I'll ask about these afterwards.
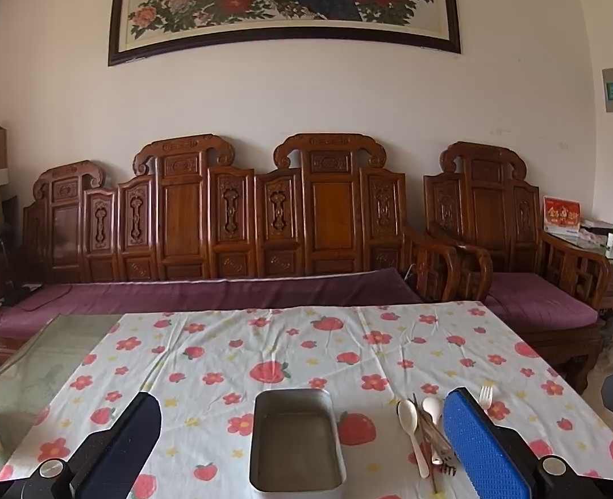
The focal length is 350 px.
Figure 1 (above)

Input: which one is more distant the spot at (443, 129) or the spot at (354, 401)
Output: The spot at (443, 129) is deeper.
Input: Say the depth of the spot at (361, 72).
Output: Roughly 1.53 metres from the viewpoint.
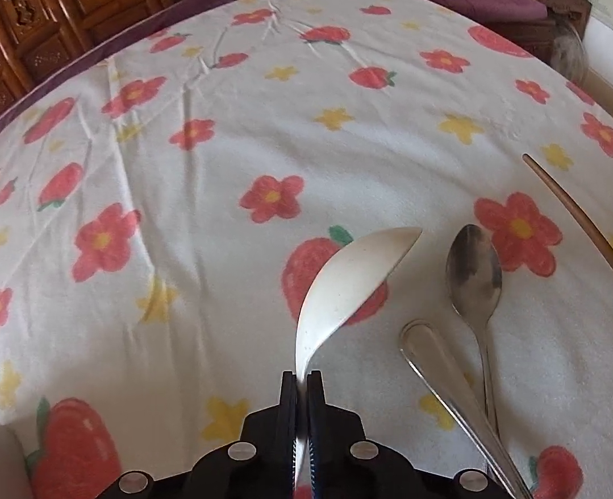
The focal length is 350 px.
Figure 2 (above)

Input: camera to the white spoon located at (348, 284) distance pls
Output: 0.12 metres from the camera.
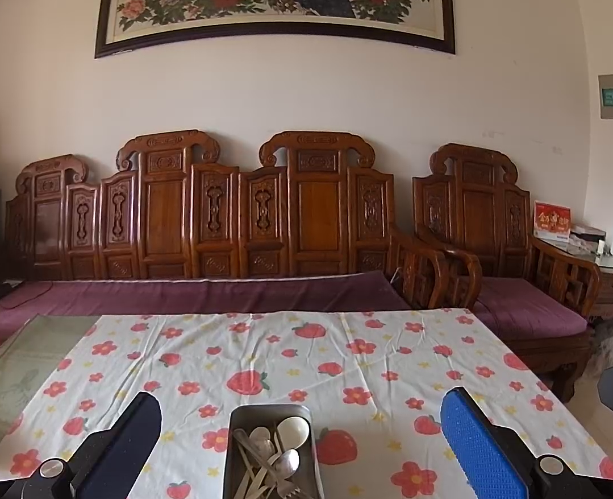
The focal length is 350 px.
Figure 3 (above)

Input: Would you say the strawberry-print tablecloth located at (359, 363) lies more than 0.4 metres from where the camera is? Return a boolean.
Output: True
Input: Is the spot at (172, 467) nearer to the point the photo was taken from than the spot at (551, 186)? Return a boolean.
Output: True
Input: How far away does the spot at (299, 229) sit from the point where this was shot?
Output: Roughly 1.55 metres from the viewpoint.
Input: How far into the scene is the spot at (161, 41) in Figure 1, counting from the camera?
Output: The camera is 1.44 metres from the spot at (161, 41) in Figure 1.
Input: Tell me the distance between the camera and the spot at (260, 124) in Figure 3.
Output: I'd estimate 1.54 metres.
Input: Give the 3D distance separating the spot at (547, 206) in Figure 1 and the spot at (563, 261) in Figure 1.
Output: About 0.37 metres, straight-line.
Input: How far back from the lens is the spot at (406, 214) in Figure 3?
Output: Approximately 1.65 metres.
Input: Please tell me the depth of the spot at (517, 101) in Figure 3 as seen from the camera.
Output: About 1.54 metres.
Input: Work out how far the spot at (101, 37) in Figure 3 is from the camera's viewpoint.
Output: I'd say 1.33 metres.
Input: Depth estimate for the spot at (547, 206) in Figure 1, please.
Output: Depth: 1.60 metres.
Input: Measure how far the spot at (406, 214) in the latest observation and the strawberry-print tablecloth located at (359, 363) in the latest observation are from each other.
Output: 1.09 metres or so.
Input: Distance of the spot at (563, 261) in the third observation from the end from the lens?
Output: I'd estimate 1.38 metres.
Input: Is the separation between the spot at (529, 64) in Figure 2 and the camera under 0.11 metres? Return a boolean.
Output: False
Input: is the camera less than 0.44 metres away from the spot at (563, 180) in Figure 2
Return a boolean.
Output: True
